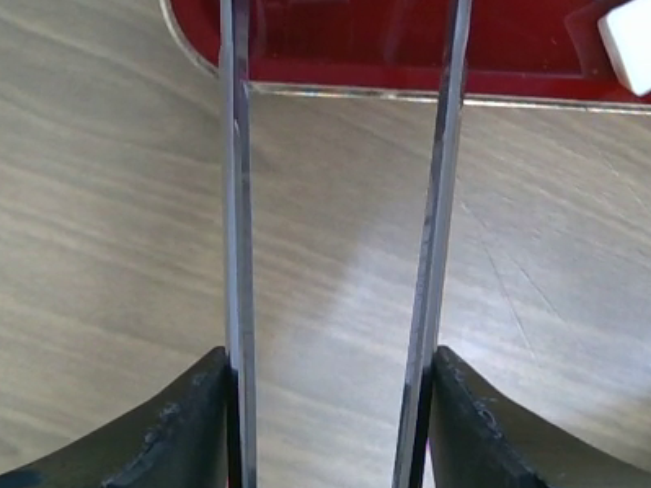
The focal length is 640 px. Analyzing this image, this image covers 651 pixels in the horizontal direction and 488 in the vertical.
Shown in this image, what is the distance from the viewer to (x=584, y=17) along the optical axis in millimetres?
210

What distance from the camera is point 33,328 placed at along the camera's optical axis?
0.789ft

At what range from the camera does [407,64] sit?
213mm

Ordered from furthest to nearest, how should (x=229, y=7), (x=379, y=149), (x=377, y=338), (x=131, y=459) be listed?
(x=377, y=338) > (x=379, y=149) > (x=229, y=7) > (x=131, y=459)

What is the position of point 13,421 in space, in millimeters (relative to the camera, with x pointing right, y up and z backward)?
(-125, -71, -252)

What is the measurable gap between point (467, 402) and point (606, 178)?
152mm

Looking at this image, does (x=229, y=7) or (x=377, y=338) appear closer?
(x=229, y=7)

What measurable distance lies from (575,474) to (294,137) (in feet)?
0.542

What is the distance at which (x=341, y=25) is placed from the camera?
0.689 ft

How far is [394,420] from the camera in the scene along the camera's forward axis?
0.257m

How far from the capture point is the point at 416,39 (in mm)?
211

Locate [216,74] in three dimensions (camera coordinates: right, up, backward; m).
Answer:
(-0.035, 0.054, -0.208)

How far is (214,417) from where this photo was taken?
12.3 cm

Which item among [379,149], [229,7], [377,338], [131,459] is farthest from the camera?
[377,338]

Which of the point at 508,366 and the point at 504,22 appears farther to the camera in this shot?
the point at 508,366

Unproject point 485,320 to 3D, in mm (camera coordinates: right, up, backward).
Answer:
(62, -30, -244)

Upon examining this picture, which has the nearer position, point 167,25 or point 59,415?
point 167,25

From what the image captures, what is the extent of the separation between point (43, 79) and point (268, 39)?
75 mm

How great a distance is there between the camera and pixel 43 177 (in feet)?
0.733

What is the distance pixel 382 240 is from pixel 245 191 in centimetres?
5.2

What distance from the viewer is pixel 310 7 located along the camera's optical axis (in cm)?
20.8

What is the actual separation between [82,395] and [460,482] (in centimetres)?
18.6

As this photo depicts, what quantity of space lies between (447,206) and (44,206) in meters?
0.143
